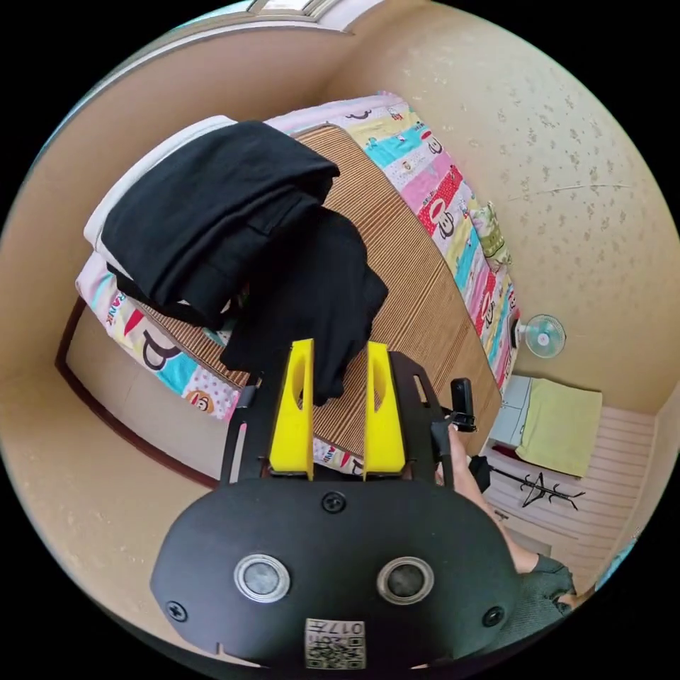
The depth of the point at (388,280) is 60 cm.
